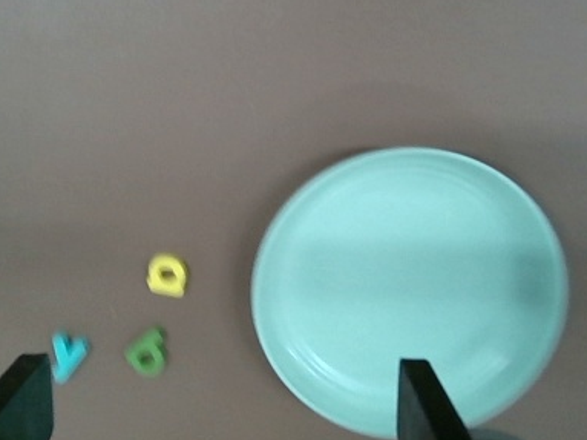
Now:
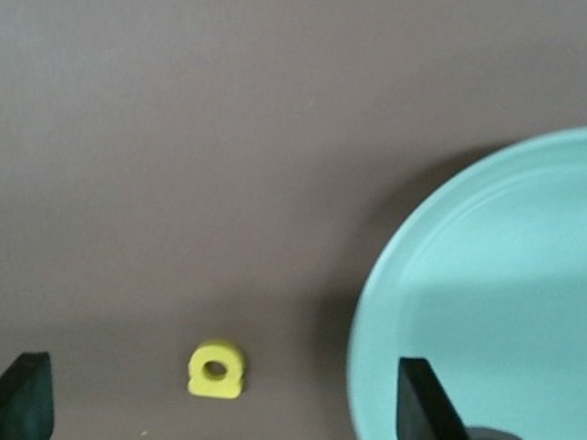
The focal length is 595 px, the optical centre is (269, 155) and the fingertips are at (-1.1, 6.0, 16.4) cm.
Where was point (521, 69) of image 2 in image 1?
[390, 100]
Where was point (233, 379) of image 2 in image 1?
[179, 282]
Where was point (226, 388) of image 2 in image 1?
[173, 288]
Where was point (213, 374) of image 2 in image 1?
[166, 279]
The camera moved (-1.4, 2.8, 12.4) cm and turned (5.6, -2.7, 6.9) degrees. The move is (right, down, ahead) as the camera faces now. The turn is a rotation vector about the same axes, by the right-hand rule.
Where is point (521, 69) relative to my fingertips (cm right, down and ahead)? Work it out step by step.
Same point in image 1: (390, 100)
Lens distortion: small
Without the rotation = (390, 100) rotated by (-5.6, 2.7, -6.9) degrees = (415, 142)
Parallax in x = 415 - 521 = -106 px
Pixels from centre = 415 - 269 = 146 px
Depth = (focal length · move right - pixels from centre · move ahead) / parallax = (595 · (-1.4) - 146 · 12.4) / (-106) = (-833 - 1810.4) / (-106) = -2643.4 / (-106) = 24.9 cm
Right of the camera ≈ 10.7 cm
Down from the camera ≈ -3.6 cm
From the fingertips = (right, down, depth) - fingertips = (10.7, -3.6, 24.9) - (-1.1, 6.0, 16.4) = (11.8, -9.6, 8.5) cm
Between the fingers? no
